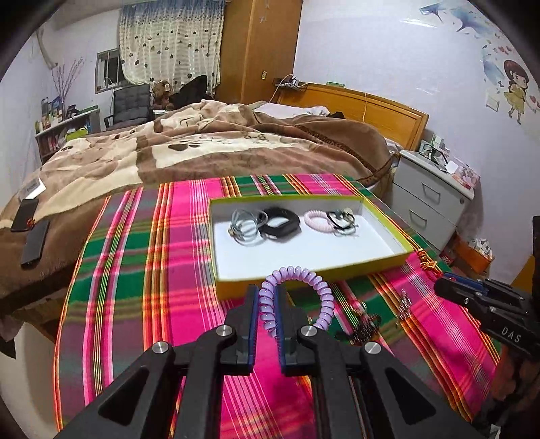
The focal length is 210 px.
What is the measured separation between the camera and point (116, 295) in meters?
0.181

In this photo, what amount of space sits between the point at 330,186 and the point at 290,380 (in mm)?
406

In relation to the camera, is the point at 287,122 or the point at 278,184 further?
the point at 287,122

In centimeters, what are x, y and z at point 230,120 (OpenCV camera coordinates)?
(-22.3, -69.6, 109.7)

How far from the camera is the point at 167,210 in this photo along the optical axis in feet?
1.031

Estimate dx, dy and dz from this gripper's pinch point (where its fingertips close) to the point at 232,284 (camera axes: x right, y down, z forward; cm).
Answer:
(-3.3, 1.0, 5.8)

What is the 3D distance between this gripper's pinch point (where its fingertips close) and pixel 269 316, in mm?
19

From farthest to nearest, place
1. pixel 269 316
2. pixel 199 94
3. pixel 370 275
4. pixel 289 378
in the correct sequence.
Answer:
pixel 199 94
pixel 370 275
pixel 289 378
pixel 269 316

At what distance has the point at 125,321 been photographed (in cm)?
16.1

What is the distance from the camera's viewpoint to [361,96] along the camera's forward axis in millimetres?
1132

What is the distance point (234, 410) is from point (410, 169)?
1.012 metres

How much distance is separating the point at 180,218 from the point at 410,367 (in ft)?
1.210

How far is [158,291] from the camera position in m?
0.199

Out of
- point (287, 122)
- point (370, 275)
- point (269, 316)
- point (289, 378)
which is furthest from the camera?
point (287, 122)

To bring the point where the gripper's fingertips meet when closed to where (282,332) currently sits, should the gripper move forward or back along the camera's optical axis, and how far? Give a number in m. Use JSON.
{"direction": "back", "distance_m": 0.051}

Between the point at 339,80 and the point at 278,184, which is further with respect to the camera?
the point at 339,80

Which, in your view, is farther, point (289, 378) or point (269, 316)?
point (289, 378)

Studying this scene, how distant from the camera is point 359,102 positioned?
116.1 centimetres

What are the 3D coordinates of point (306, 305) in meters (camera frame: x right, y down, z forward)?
(0.042, 0.074, 0.212)

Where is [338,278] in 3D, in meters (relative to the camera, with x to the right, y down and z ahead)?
(0.084, 0.050, 0.235)

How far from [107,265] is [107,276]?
0.020m

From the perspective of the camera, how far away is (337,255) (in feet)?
0.907

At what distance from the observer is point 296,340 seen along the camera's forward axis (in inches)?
3.00

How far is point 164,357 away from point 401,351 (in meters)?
0.230

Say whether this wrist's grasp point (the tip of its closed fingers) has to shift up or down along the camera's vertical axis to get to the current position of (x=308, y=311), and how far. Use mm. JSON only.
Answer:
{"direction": "down", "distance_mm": 45}

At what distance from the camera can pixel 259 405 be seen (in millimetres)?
127

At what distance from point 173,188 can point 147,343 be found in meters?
0.302
